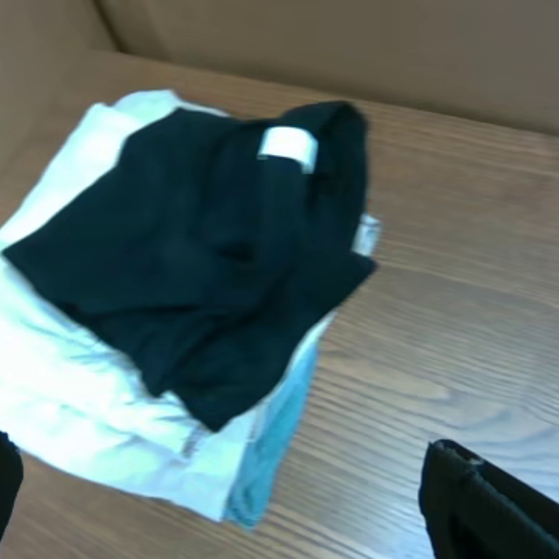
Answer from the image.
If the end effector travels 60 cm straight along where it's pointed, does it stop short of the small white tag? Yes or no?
No

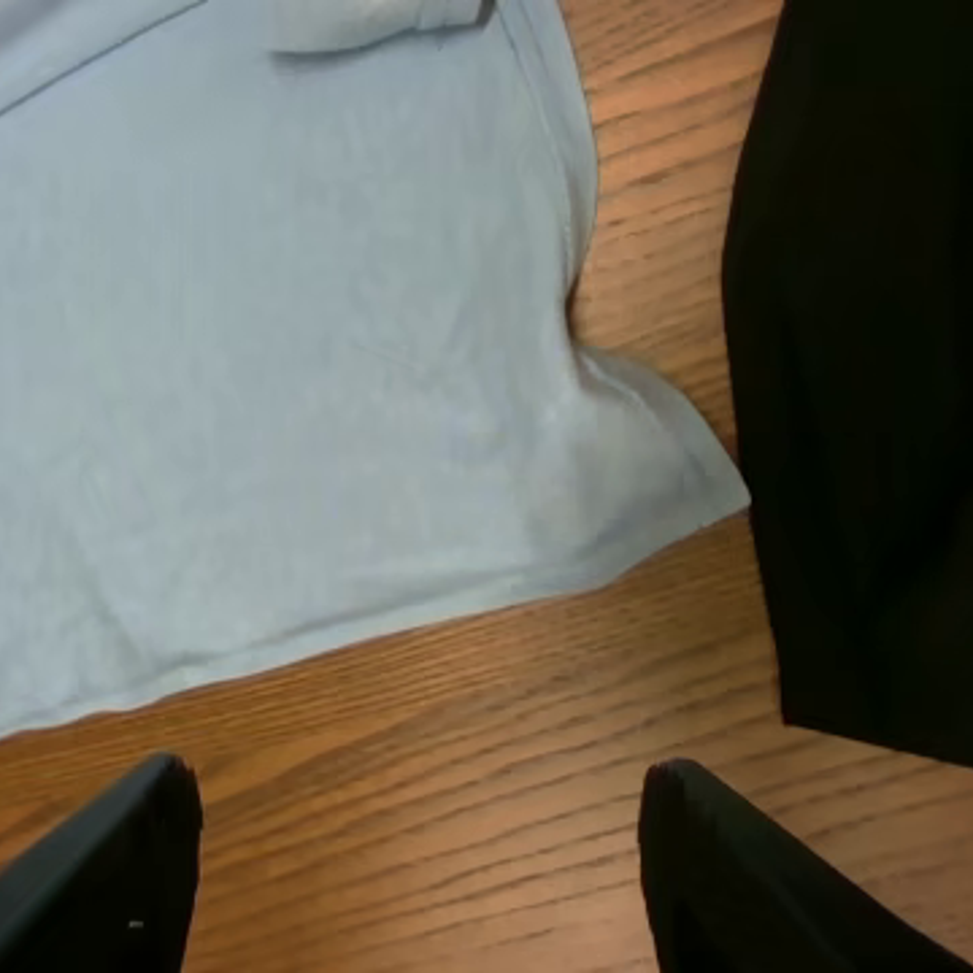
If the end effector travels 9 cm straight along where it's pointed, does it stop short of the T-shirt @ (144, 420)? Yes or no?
Yes

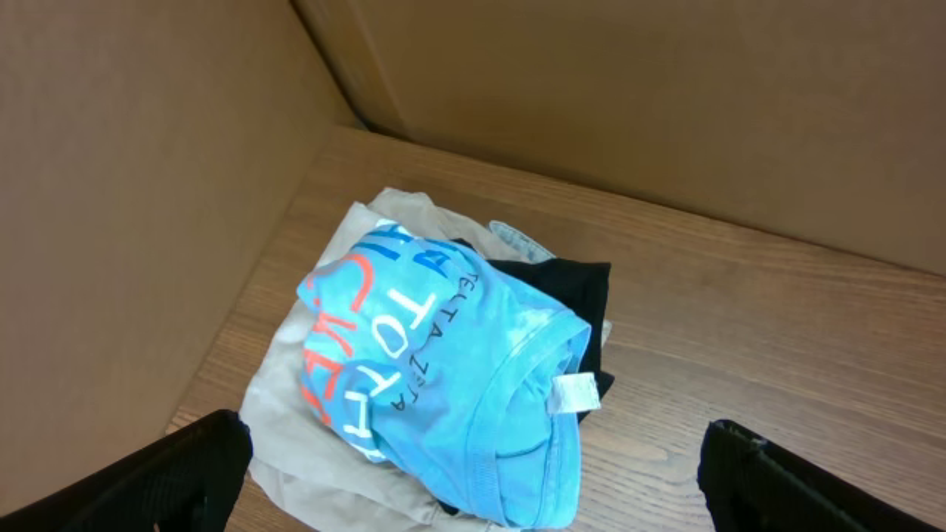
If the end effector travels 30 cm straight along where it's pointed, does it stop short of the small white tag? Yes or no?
No

